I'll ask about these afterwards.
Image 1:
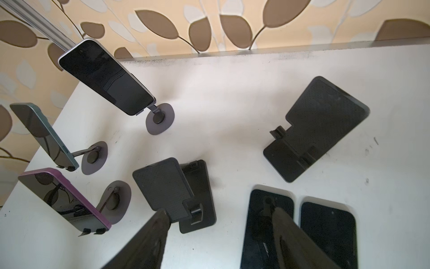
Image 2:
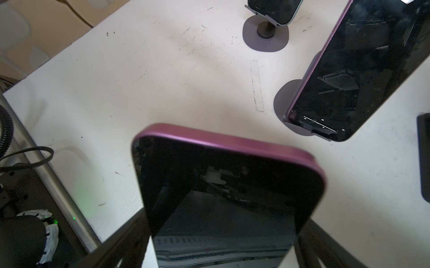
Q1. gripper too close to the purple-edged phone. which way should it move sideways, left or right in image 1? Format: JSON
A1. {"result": "right"}

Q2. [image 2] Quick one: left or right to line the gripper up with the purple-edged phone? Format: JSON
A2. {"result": "right"}

